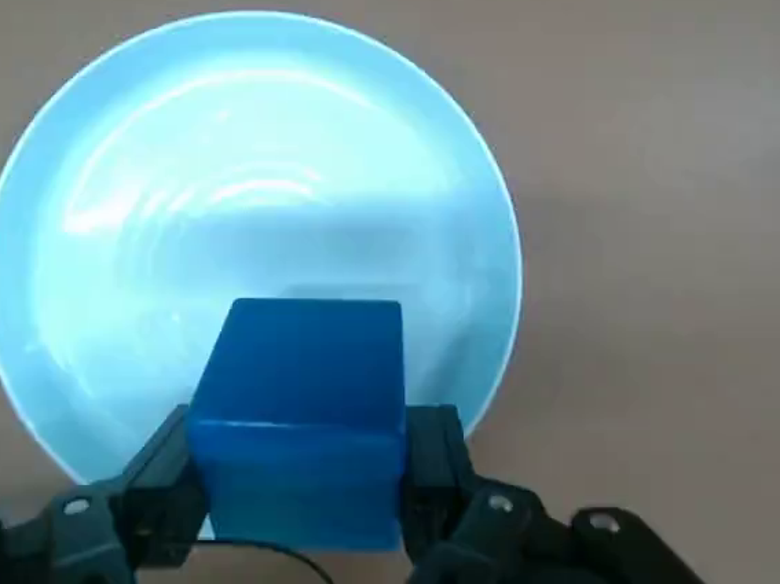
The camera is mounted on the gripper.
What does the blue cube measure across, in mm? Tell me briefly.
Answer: The estimated width of the blue cube is 45 millimeters.
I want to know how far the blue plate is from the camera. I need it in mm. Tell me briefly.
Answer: The blue plate is at a depth of 199 millimeters.
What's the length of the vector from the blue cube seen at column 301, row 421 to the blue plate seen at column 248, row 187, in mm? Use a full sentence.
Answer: The blue cube and the blue plate sit about 111 millimeters from each other.
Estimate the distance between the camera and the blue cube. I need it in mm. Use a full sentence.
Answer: From where the picture was taken, the blue cube is about 110 millimeters away.
